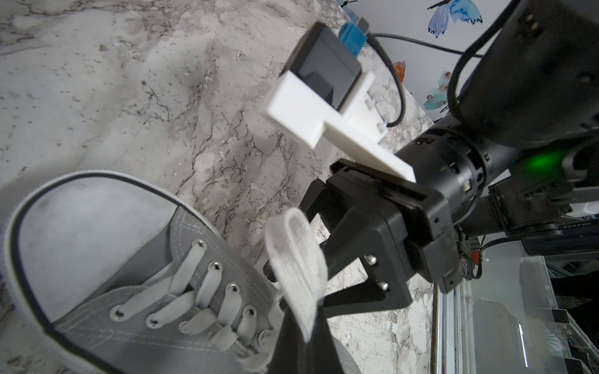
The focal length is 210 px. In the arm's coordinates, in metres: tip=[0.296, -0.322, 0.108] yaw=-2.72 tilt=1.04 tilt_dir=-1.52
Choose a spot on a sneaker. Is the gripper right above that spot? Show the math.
Sneaker: pixel (134, 290)
Spot straight below the gripper: (240, 306)
Error right in the picture ≈ -0.067 m
Error up in the picture ≈ 0.008 m
Picture right, in the arm's axes = (cos(yaw), sin(yaw)) = (cos(-2.72), sin(-2.72)) = (-0.912, -0.409)
Picture up, in the arm's axes = (-sin(yaw), cos(yaw)) = (0.409, -0.912)
Move = error right × picture right + error up × picture up = -0.067 × (-0.912, -0.409) + 0.008 × (0.409, -0.912) = (0.064, 0.020) m
New position = tip + move = (0.296, -0.322) + (0.064, 0.020) = (0.360, -0.302) m
Length of the move = √(0.064² + 0.020²) = 0.067 m
Lined up (within 0.02 m)? 0.067 ≥ 0.02, so no
